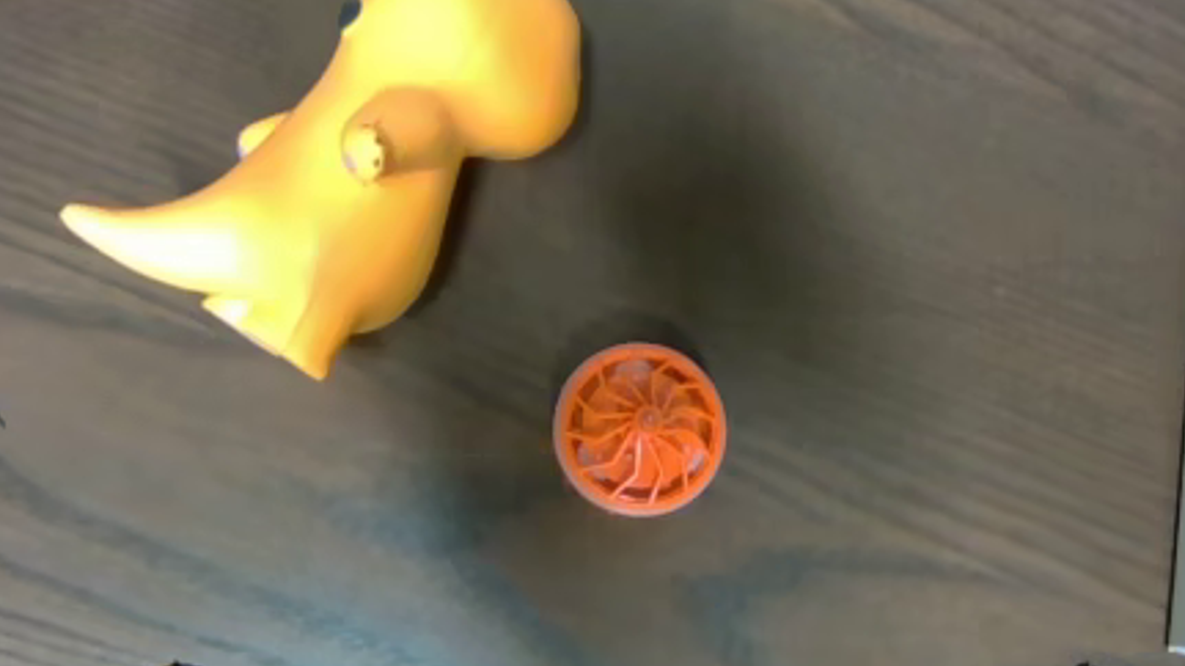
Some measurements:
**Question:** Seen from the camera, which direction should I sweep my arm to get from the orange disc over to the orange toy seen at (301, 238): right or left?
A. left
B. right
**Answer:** A

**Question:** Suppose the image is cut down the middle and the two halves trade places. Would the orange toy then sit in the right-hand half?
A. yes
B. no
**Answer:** A

